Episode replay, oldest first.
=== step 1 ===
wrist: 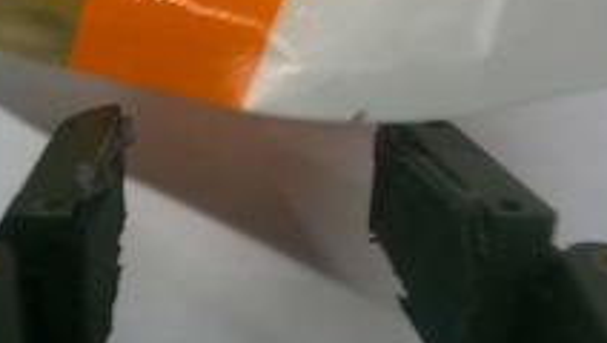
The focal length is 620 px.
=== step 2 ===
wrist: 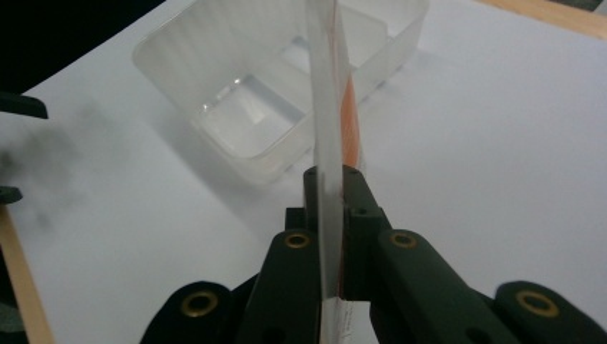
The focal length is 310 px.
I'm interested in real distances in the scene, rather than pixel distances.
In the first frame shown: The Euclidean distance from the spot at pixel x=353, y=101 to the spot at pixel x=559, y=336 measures 3.8 cm.
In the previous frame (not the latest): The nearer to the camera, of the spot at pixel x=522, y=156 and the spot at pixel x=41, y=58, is the spot at pixel x=41, y=58.
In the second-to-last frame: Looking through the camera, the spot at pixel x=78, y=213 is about 7.0 cm away.
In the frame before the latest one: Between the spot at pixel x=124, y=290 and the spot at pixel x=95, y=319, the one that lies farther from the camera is the spot at pixel x=124, y=290.
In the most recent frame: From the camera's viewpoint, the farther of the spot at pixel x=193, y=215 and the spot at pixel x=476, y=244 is the spot at pixel x=193, y=215.
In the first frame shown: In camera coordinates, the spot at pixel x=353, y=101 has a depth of 9.1 cm.
